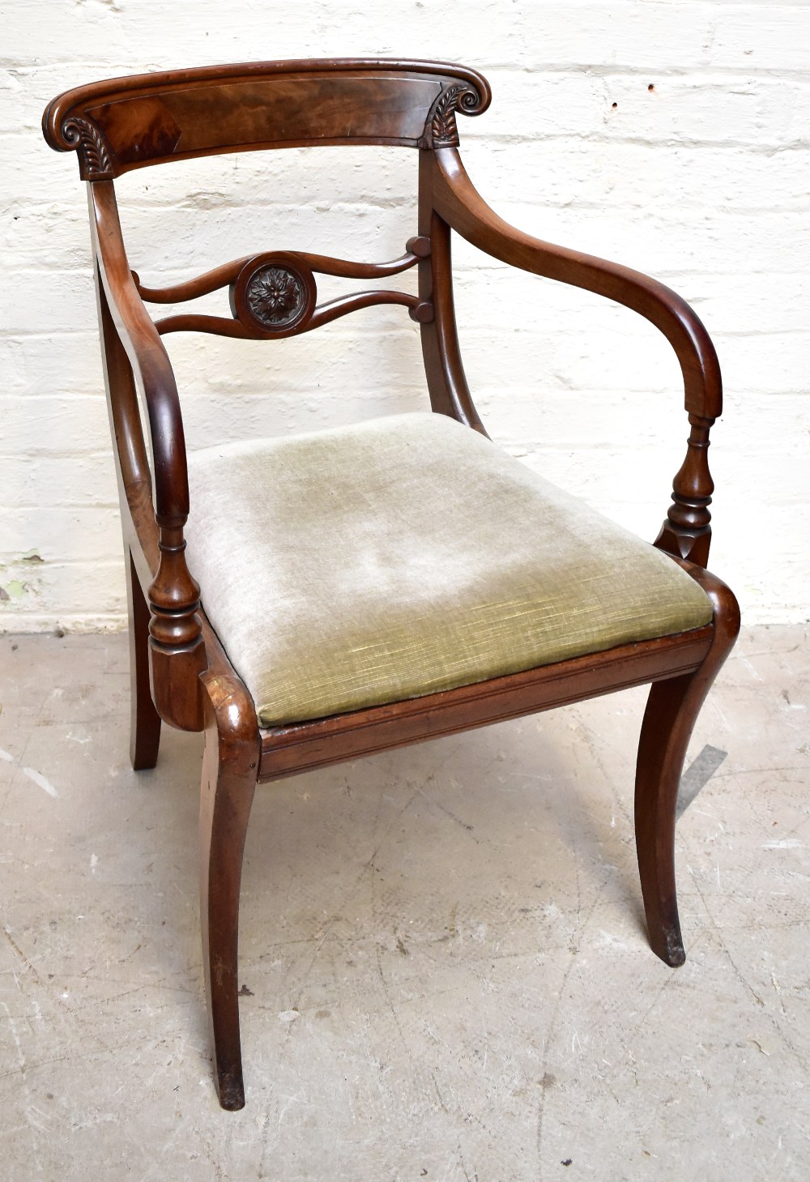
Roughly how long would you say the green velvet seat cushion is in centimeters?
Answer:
Approximately 49 cm
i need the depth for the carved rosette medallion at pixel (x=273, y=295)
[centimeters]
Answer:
Approximately 184 cm
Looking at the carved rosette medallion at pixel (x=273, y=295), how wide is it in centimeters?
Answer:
Approximately 9 cm
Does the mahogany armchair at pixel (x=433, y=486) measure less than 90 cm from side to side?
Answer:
Yes
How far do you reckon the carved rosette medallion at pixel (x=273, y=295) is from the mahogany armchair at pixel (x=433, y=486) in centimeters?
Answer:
Approximately 29 cm
